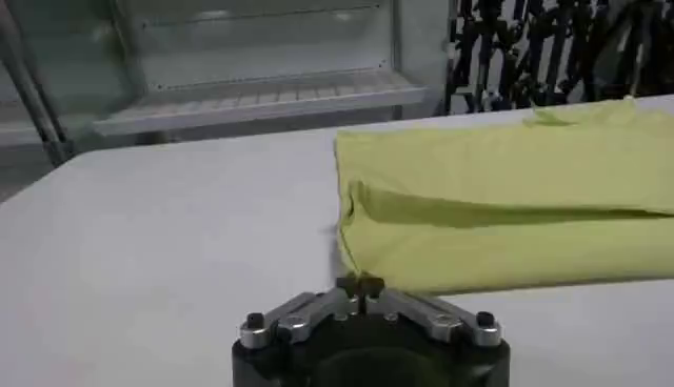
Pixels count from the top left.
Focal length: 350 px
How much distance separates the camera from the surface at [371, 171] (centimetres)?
Around 38.7 centimetres.
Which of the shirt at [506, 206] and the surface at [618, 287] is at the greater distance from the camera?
That's the shirt at [506, 206].
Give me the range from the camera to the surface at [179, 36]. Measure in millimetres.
1170 millimetres, roughly.
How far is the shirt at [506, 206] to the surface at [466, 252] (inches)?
Around 2.5 inches, point to point.
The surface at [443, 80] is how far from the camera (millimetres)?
871 millimetres from the camera.
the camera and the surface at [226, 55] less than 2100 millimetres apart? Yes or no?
yes
